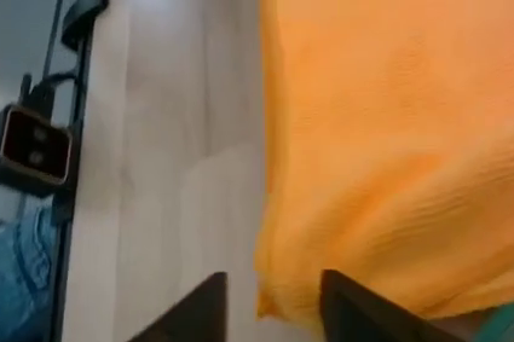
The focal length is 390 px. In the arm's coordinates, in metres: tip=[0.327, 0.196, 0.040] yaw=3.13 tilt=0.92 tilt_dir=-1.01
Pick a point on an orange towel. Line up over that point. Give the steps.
Orange towel: pixel (506, 168)
Spot straight below the gripper: (282, 289)
Offset right in the image ≈ 0.060 m
Offset up in the image ≈ 0.025 m
Image right, in the arm's axes = (cos(yaw), sin(yaw)) = (cos(3.13), sin(3.13)) = (-1.000, 0.012)
Image up, in the arm's axes = (-sin(yaw), cos(yaw)) = (-0.012, -1.000)
Move = offset right * image right + offset up * image up = 0.060 * (-1.000, 0.012) + 0.025 * (-0.012, -1.000) = (-0.060, -0.024) m
Target = tip + move = (0.327, 0.196) + (-0.060, -0.024) = (0.267, 0.172) m
Length of the move = sqrt((-0.060)^2 + (-0.024)^2) = 0.065 m
Already lined up (within 0.02 m)? 0.065 >= 0.02, so no
